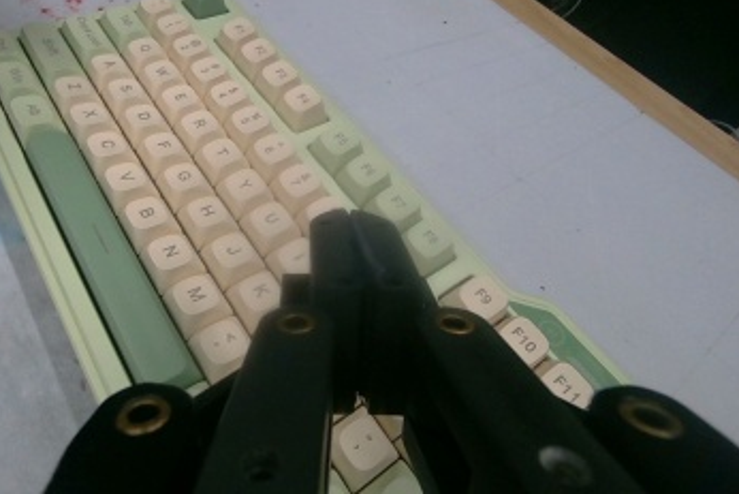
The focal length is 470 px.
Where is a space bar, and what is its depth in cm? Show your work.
Location: (107, 259)
Opposite edges: (81, 275), (132, 248)
Size in the image = sqrt((132 - 81)^2 + (275 - 248)^2) = 58 px
Physical size ≈ 1.8 cm
Depth = focal length * physical size / size in the image = 470 * 1.8 / 58 = 14.6 cm
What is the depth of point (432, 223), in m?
0.18
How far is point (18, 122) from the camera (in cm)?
18.3
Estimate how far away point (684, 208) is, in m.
0.28
